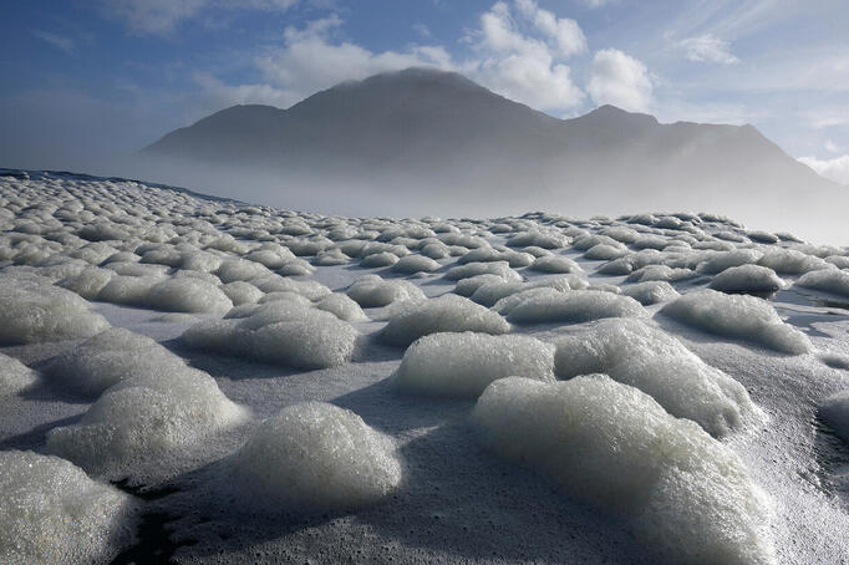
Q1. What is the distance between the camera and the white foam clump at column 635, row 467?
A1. Its depth is about 71 centimeters.

